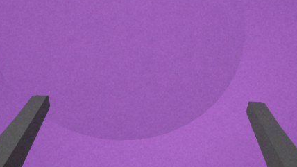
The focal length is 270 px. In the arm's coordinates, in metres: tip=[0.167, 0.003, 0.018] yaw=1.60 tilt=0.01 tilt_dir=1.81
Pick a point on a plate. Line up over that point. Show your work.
Plate: pixel (148, 23)
Spot straight below the gripper: (149, 49)
Gap right in the image ≈ -0.001 m
Gap up in the image ≈ 0.015 m
Image right, in the arm's axes = (cos(yaw), sin(yaw)) = (cos(1.60), sin(1.60)) = (-0.029, 1.000)
Image up, in the arm's axes = (-sin(yaw), cos(yaw)) = (-1.000, -0.029)
Move = gap right × image right + gap up × image up = -0.001 × (-0.029, 1.000) + 0.015 × (-1.000, -0.029) = (-0.015, -0.001) m
Target = tip + move = (0.167, 0.003) + (-0.015, -0.001) = (0.152, 0.002) m
Distance to move = √((-0.015)² + (-0.001)²) = 0.015 m
Lined up before the move (within 0.02 m)? 0.015 < 0.02, so yes
